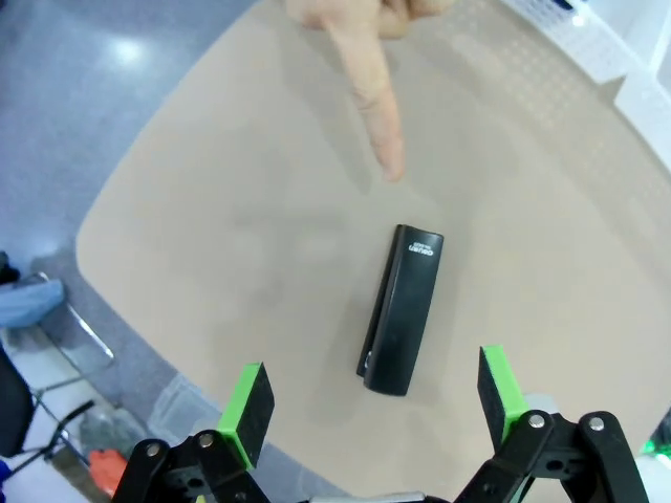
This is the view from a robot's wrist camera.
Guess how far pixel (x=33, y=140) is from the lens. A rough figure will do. It's roughly 123 centimetres from the lens.
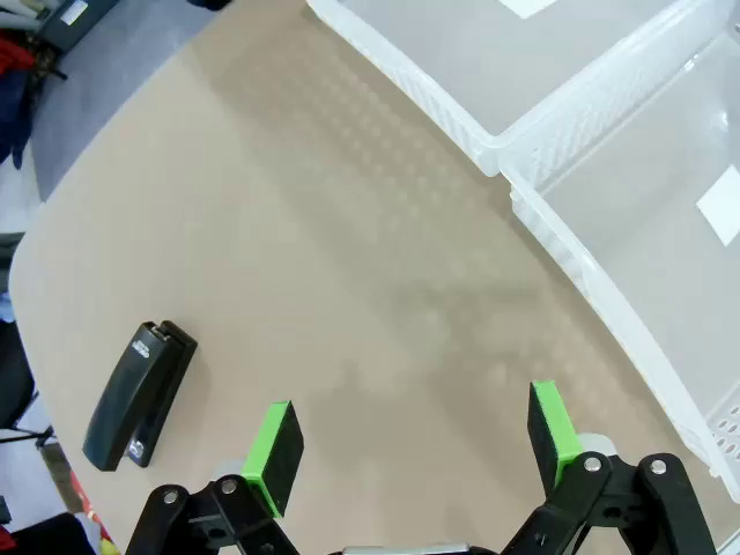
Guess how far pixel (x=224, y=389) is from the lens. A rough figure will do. It's roughly 27 centimetres from the lens.
